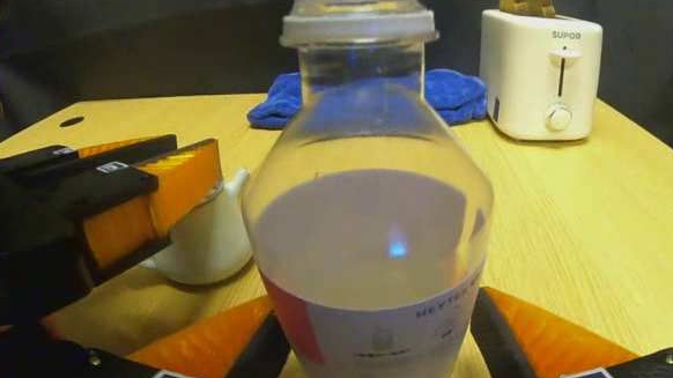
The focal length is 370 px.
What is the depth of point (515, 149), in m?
0.393
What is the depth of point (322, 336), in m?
0.084
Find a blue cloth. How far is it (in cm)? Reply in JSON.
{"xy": [453, 91], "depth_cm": 49.0}
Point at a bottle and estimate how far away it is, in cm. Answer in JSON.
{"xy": [365, 204], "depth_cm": 7.5}
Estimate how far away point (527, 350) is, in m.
0.090
